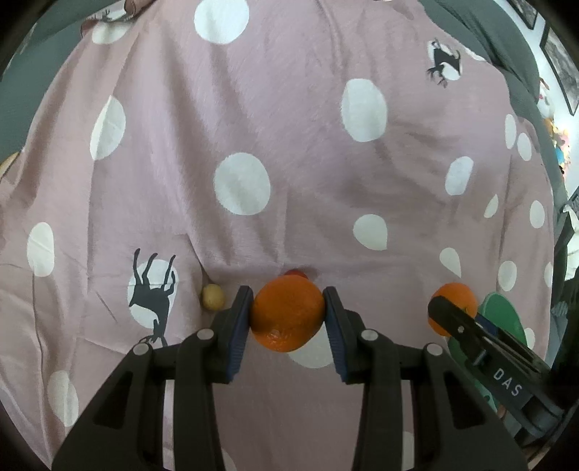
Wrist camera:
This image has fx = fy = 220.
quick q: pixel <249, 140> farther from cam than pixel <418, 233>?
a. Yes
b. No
b
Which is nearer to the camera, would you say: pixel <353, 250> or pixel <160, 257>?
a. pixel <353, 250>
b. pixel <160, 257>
b
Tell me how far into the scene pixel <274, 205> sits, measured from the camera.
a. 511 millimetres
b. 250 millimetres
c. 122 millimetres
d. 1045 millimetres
b
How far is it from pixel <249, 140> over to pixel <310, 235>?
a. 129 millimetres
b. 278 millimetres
a
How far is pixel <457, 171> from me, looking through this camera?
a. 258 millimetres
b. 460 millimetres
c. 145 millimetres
a
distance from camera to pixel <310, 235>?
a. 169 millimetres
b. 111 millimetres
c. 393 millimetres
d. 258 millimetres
d
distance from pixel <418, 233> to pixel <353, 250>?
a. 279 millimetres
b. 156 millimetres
b
